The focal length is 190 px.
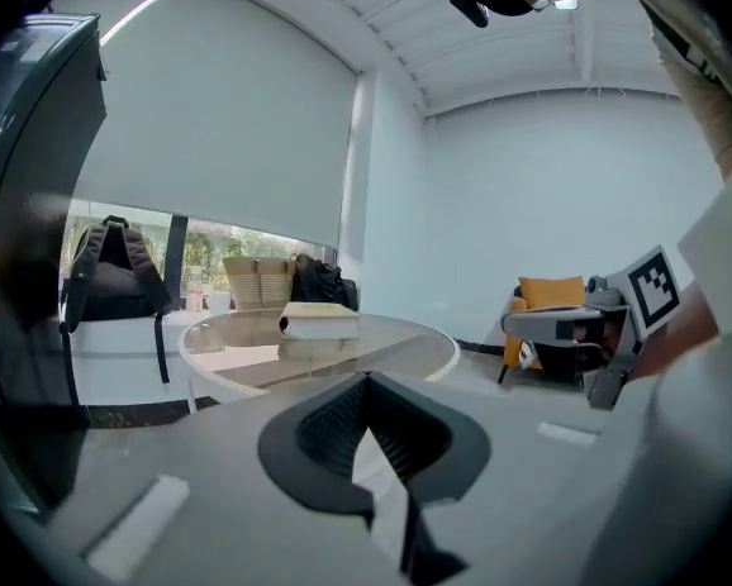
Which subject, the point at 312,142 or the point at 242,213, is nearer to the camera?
the point at 242,213

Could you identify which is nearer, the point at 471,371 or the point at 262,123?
the point at 262,123

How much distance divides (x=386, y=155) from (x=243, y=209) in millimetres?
1130

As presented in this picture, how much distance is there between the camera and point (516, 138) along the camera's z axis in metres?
1.303

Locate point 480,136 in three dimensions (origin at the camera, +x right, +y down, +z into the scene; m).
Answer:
(1.270, -1.722, 1.526)

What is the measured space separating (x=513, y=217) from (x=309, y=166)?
5.884ft

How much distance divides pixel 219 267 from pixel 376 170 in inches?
46.73

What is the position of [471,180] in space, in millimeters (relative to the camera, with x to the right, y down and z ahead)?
(1109, -1170, 1652)

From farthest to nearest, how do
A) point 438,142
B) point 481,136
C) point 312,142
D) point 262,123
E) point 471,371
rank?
point 438,142
point 481,136
point 471,371
point 312,142
point 262,123

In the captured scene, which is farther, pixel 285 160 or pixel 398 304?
pixel 398 304

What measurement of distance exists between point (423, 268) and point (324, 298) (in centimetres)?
122.2

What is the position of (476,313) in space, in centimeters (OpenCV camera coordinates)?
(106.1, 20.6, 168.5)

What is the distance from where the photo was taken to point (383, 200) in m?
1.274

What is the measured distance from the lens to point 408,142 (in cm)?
153.3

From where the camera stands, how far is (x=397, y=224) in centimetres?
143.3

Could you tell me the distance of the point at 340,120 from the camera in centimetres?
115.3

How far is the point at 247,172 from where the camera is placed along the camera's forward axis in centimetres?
77.1

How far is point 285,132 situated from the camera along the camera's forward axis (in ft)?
2.858

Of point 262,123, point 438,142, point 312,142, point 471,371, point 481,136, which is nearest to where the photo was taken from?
point 262,123

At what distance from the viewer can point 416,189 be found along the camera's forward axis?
1.658 m

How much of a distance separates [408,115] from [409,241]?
143.7cm

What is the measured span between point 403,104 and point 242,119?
1.691 metres

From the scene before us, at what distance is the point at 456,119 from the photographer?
1662 mm
